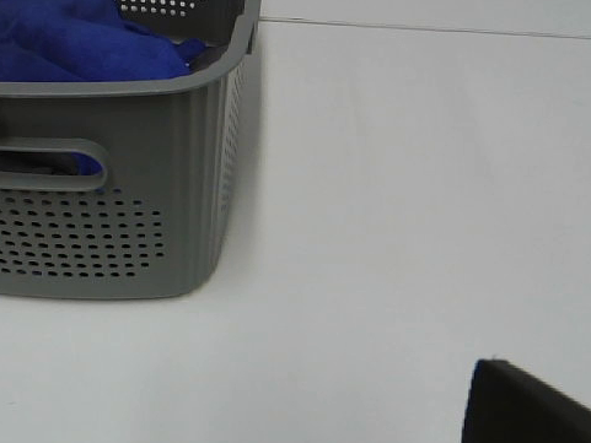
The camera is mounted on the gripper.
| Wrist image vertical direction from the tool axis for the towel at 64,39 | Up. |
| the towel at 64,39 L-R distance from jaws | Left by 119 millimetres. |
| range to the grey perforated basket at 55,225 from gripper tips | 268 millimetres. |
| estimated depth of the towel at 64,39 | 471 millimetres. |
